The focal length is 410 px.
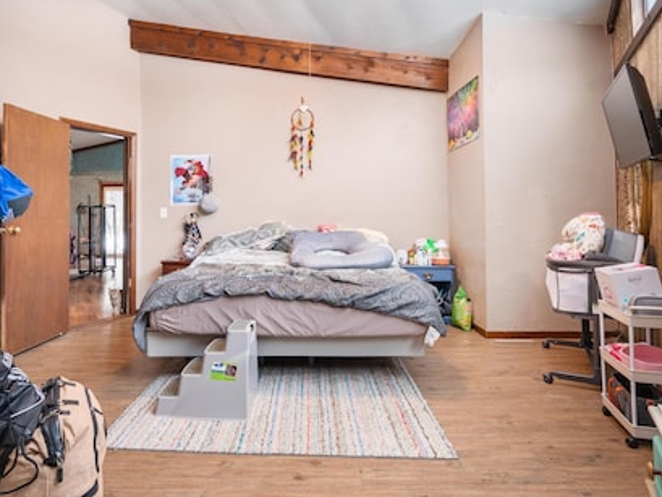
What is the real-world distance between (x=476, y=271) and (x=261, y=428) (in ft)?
7.97

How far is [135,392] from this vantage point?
2290mm

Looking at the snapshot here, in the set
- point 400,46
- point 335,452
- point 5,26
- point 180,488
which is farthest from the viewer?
point 400,46

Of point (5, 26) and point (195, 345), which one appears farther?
point (5, 26)

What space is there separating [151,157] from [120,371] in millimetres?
2454

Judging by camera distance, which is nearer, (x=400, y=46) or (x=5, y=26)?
(x=5, y=26)

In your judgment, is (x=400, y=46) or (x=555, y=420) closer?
(x=555, y=420)

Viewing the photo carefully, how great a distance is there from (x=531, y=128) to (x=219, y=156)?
115 inches

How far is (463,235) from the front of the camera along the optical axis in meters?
3.97

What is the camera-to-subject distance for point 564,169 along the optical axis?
3.44m

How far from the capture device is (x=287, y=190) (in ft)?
14.1

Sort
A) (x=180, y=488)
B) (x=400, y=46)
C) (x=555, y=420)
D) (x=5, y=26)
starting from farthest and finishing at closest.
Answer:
1. (x=400, y=46)
2. (x=5, y=26)
3. (x=555, y=420)
4. (x=180, y=488)

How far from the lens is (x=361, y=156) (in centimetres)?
430

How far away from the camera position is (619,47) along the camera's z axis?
3.13 metres

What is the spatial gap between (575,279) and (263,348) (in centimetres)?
188

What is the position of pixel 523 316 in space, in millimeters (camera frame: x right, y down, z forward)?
(1505, 525, 3517)

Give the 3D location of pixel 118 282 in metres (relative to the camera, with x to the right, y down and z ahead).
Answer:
(-3.52, 0.55, 6.40)

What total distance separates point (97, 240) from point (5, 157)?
5.77 m

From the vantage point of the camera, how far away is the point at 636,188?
277 centimetres

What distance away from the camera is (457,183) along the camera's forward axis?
408 cm

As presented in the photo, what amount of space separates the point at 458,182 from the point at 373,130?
101 centimetres

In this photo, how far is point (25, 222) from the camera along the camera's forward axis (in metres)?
2.83

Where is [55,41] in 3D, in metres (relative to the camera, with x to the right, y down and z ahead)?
(-2.38, -1.79, 3.14)
